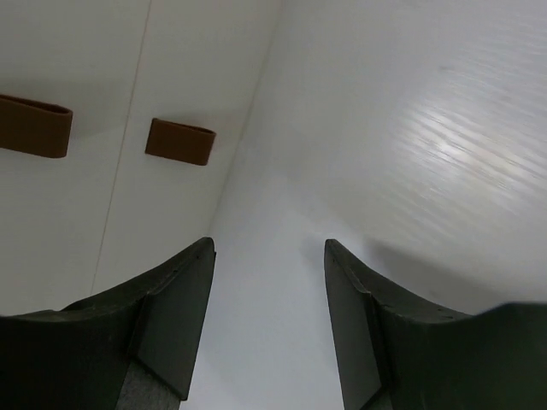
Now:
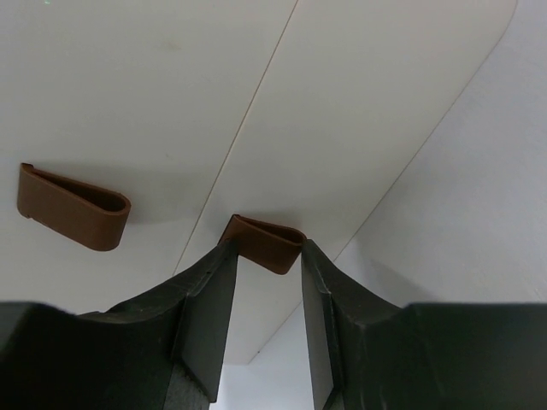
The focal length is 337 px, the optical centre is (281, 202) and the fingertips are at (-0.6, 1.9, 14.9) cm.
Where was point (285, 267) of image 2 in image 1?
[205, 159]
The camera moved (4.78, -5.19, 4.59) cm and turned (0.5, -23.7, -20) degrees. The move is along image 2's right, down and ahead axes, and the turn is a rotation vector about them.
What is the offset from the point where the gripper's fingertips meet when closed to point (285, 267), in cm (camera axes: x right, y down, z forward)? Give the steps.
Match in image 1: (205, 159)
Lens distortion: small
Without the rotation = (205, 159) rotated by (-0.5, 23.7, 20) degrees = (363, 163)
Disparity in y = 163 − 267 = -104 px
Pixels from centre = 163 − 202 = -39 px
Depth = (focal length × move down − pixels from centre × move ahead) ÷ disparity = (337 × (-5.19) − (-39) × 4.59) ÷ (-104) = (-1749.03 − (-179.01)) ÷ (-104) = -1570.02 ÷ (-104) = 15.1 cm
Right of the camera = (x − centre x) × depth ÷ focal length = (285 − 281) × 15.1 ÷ 337 = 0.2 cm
Down from the camera = (y − centre y) × depth ÷ focal length = (267 − 202) × 15.1 ÷ 337 = 2.9 cm
Offset = (right, down, depth) − fingertips = (0.2, 2.9, 15.1) − (-0.6, 1.9, 14.9) = (0.8, 1.0, 0.2) cm
Between the fingers? yes
